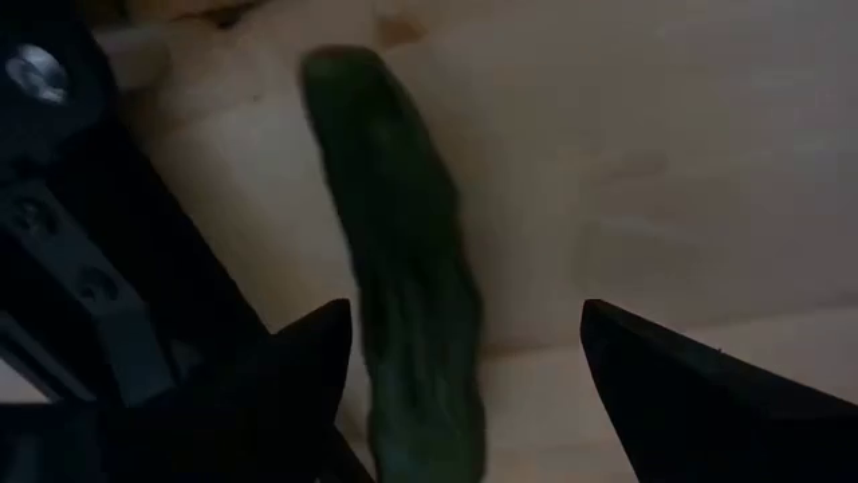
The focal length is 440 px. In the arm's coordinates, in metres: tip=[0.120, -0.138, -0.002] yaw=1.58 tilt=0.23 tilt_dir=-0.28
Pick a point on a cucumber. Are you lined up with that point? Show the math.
Cucumber: at (404, 270)
Spot straight below the gripper: (471, 314)
Gap right in the picture: about -0.017 m
Gap up in the picture: about 0.014 m
Picture right, in the arm's axes = (cos(yaw), sin(yaw)) = (cos(1.58), sin(1.58)) = (-0.009, 1.000)
Picture up, in the arm's axes = (-sin(yaw), cos(yaw)) = (-1.000, -0.009)
Move = gap right * picture right + gap up * picture up = -0.017 * (-0.009, 1.000) + 0.014 * (-1.000, -0.009) = (-0.014, -0.017) m
New position = tip + move = (0.120, -0.138) + (-0.014, -0.017) = (0.106, -0.155) m
Length of the move = sqrt((-0.014)^2 + (-0.017)^2) = 0.022 m
Lined up (within 0.02 m)? 0.022 >= 0.02, so no
